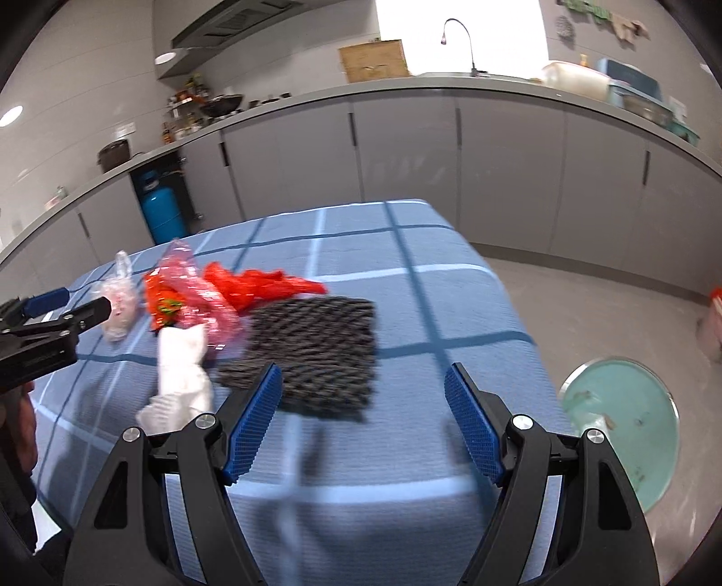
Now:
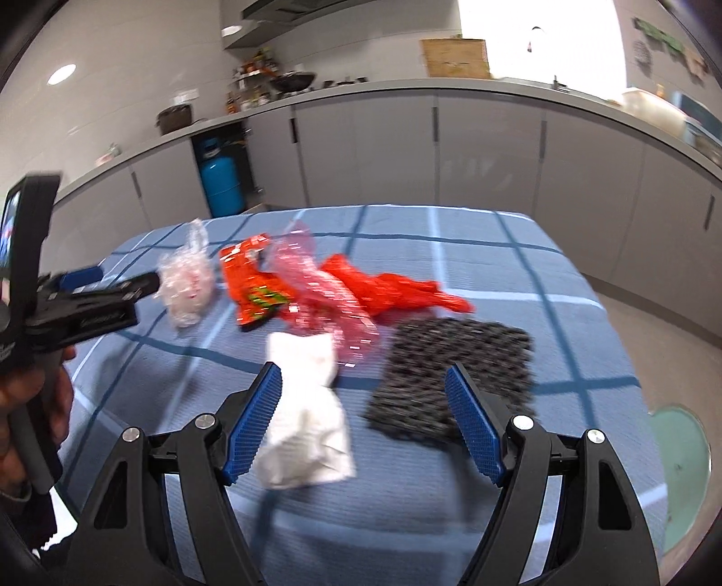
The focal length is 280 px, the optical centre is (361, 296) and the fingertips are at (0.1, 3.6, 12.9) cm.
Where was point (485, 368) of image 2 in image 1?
[325, 337]
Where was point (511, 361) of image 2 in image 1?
[351, 328]
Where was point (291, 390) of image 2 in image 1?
[172, 370]
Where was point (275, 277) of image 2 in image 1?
[174, 289]
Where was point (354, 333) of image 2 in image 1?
[222, 321]
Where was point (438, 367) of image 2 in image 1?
[282, 340]
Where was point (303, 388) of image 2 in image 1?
[180, 368]
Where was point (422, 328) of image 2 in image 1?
[271, 310]
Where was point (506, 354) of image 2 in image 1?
[346, 323]
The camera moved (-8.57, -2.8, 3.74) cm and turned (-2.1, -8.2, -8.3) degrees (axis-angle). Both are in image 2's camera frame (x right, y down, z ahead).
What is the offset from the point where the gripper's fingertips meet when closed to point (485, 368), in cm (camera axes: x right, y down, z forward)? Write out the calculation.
Same point in image 1: (325, 337)
Lens distortion: too large to triangulate
Estimated depth ≈ 17.2 cm
Right of the camera ≈ 8.4 cm
Down from the camera ≈ 4.9 cm
From the fingertips = (right, down, depth) - fingertips = (8.4, 4.9, 17.2) - (0.1, 3.6, 12.9) = (8.3, 1.3, 4.3) cm
Would closing now pinch that exact spot? no
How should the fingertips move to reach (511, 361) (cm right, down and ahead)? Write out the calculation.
Same point in image 1: (351, 328)
Lens distortion: too large to triangulate
Estimated depth ≈ 17.1 cm
Right of the camera ≈ 10.5 cm
Down from the camera ≈ 4.6 cm
From the fingertips = (right, down, depth) - fingertips = (10.5, 4.6, 17.1) - (0.1, 3.6, 12.9) = (10.4, 1.0, 4.2) cm
Would closing now pinch that exact spot? no
